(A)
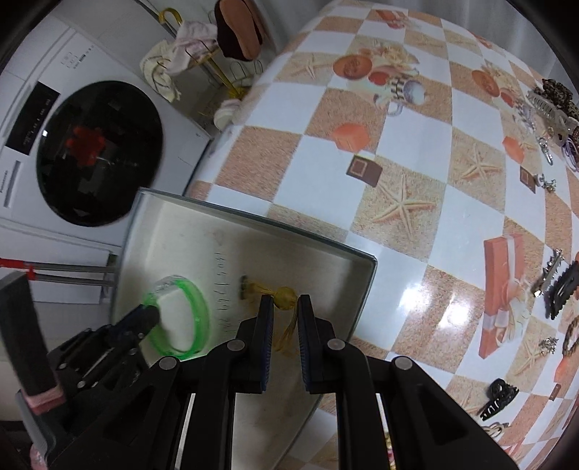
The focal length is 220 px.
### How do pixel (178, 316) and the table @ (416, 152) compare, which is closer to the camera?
table @ (416, 152)

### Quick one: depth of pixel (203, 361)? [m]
0.073

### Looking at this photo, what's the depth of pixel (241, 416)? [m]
0.150

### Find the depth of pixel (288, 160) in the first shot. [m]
0.175

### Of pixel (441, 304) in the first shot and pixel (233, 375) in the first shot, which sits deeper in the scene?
pixel (441, 304) in the first shot

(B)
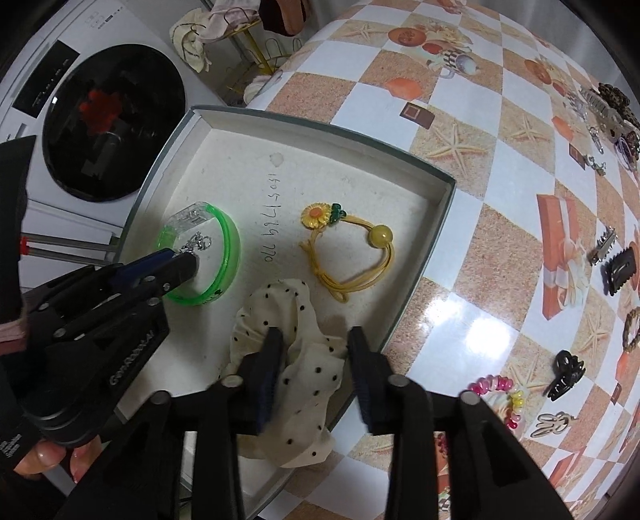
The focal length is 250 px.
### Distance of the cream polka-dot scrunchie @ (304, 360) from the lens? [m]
0.102

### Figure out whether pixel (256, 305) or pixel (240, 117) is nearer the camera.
pixel (256, 305)

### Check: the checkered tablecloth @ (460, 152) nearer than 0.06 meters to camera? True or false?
False

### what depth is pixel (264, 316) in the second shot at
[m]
0.128

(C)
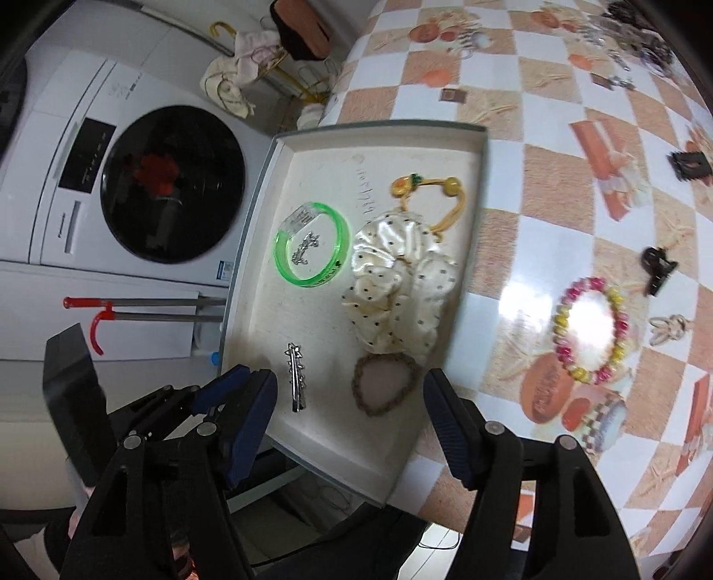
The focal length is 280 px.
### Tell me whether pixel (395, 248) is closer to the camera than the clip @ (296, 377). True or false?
True

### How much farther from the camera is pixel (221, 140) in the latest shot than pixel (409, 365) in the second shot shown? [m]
0.559

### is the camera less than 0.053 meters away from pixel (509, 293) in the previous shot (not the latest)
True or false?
False

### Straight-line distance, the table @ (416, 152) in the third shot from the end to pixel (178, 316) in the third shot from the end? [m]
0.248

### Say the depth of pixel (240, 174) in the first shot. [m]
0.187

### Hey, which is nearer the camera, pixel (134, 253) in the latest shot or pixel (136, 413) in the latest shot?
pixel (136, 413) in the latest shot

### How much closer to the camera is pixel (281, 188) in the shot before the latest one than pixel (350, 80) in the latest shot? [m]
0.083

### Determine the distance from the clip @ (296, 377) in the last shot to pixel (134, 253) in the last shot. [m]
0.676

